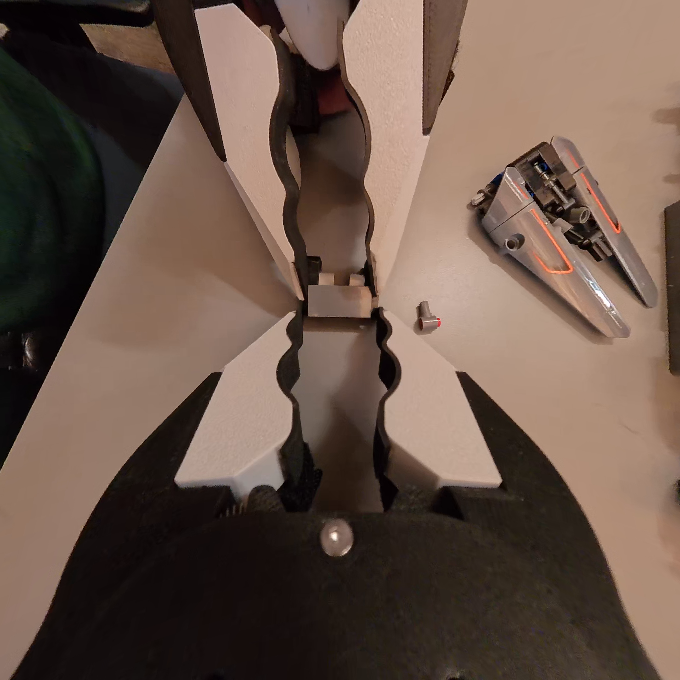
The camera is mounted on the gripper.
Say whether the spot at (426, 405) sits closer to the lens than the spot at (646, 568) does.
(A) No (B) Yes
-> B
I need to know which of the spot at (313, 303) and the spot at (171, 458) is farther from the camera.
(A) the spot at (171, 458) (B) the spot at (313, 303)
-> B
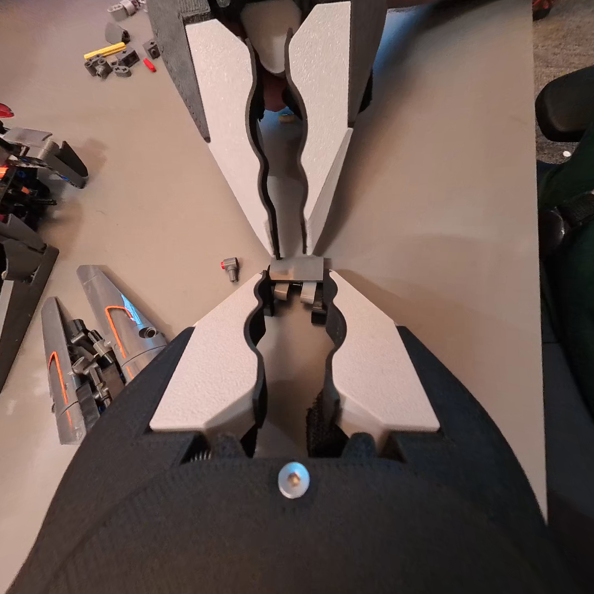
Say whether the spot at (473, 309) sits closer to the lens than the spot at (126, 214) does.
(A) No (B) Yes
-> B
I need to know which of the spot at (532, 314) and the spot at (392, 31) is farther from the camera.
(A) the spot at (392, 31) (B) the spot at (532, 314)
-> A
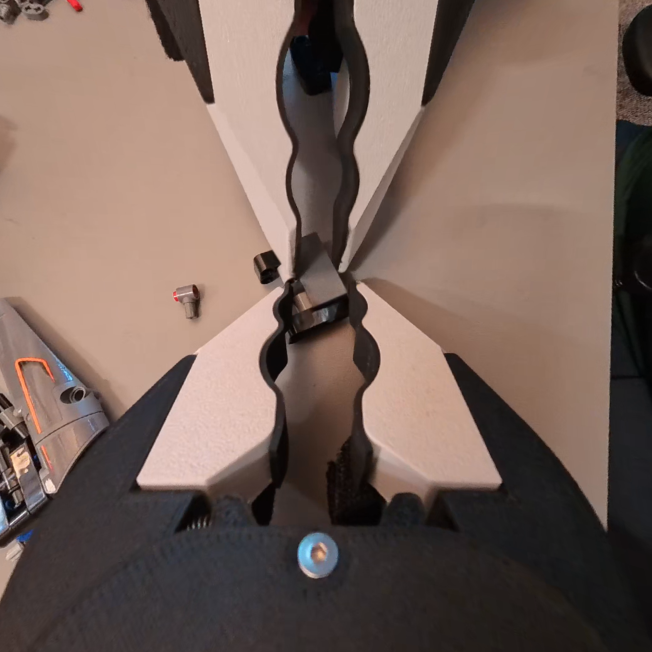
Say whether the spot at (148, 439) sits closer to the lens than the spot at (26, 72) does.
(A) Yes (B) No
-> A
I need to know which of the spot at (60, 12) and the spot at (172, 314) is farther from the camera.
(A) the spot at (60, 12) (B) the spot at (172, 314)
-> A
